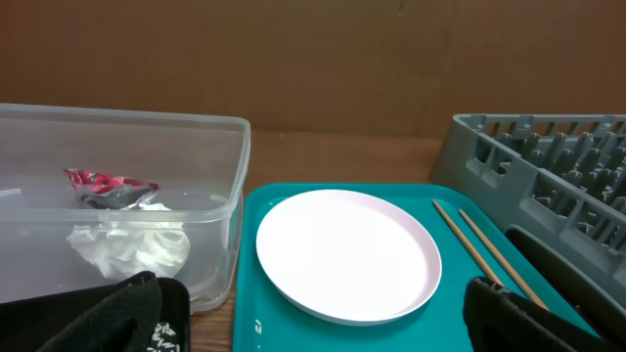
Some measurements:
distance from camera to the surface at (283,75) (millimeters)? 563
distance from camera to the surface at (196,45) (millimeters)? 526
distance from camera to the surface at (383,195) (millimeters)? 438
distance from camera to the surface at (343,185) (millimeters)? 432
distance from camera to the surface at (90,201) (millimeters)? 292
distance from camera to the surface at (25,45) (millimeters)? 509
What's the z-distance of the surface at (324,165) from the camera (millimeters)? 507
